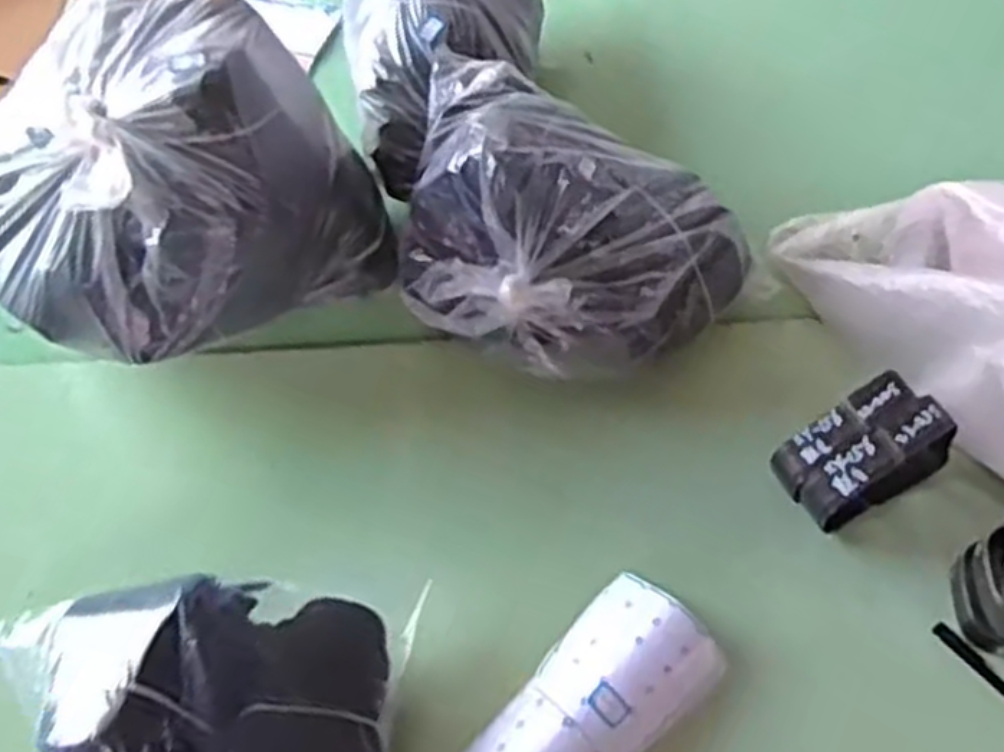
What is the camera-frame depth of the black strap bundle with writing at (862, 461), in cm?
83.3
